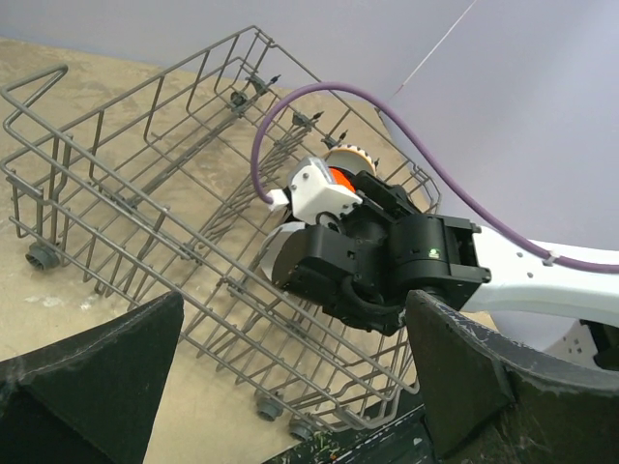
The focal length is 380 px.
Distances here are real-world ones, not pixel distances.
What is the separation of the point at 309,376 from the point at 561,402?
534 mm

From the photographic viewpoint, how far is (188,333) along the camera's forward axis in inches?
19.21

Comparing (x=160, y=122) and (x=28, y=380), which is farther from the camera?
(x=160, y=122)

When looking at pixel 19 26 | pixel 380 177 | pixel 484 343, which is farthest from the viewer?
pixel 380 177

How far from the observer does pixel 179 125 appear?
2.189 feet

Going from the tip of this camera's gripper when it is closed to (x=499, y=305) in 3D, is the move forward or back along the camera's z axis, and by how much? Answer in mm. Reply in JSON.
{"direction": "forward", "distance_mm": 172}

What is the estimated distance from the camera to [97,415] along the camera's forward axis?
0.089m

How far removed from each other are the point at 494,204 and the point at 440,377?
865mm

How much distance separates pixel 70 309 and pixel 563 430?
0.505 metres

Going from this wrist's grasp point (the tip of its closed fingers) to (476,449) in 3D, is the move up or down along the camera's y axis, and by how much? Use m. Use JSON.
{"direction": "down", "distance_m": 0.024}

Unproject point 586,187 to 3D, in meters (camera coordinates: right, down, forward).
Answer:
(0.532, -0.094, 0.726)

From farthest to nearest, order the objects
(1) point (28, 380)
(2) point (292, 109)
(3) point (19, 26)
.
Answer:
(2) point (292, 109) → (3) point (19, 26) → (1) point (28, 380)

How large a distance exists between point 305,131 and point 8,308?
0.529m

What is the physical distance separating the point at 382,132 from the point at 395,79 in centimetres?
15.1

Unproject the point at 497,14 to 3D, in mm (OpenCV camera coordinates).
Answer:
(415, -499, 842)

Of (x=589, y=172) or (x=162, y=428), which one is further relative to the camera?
(x=589, y=172)

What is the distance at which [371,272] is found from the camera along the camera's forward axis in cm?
32.7

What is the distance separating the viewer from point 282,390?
0.524 metres

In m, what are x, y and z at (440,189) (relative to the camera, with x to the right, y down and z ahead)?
(0.330, -0.119, 0.983)

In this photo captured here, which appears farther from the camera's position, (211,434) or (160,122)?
(160,122)

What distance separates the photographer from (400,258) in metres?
0.310

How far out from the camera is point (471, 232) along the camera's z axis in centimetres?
32.2

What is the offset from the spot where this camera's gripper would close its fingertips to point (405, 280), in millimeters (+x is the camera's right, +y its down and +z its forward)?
(81, 11, 151)

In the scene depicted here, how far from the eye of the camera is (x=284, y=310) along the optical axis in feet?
1.892

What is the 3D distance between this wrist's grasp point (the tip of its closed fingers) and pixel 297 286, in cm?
17.7

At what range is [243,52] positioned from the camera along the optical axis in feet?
2.556

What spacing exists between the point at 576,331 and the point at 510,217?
1.555 feet
